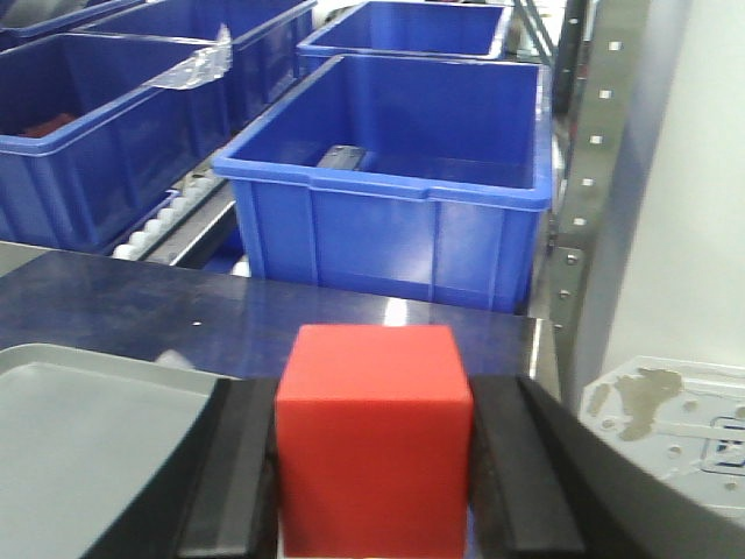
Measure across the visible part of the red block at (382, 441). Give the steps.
Actual span ~ 3.3 cm
Endpoints: (276, 441), (469, 441)
Span in pixels = 469 - 276 = 193 px
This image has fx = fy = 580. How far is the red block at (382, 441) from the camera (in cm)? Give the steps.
Distance from the camera = focal length * actual span / span in pixels = 580 * 3.3 / 193 = 9.9 cm
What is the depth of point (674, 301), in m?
0.800
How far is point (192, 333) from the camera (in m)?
0.562
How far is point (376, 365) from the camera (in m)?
0.105
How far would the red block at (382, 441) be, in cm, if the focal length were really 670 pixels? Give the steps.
Distance from the camera = focal length * actual span / span in pixels = 670 * 3.3 / 193 = 11.5 cm
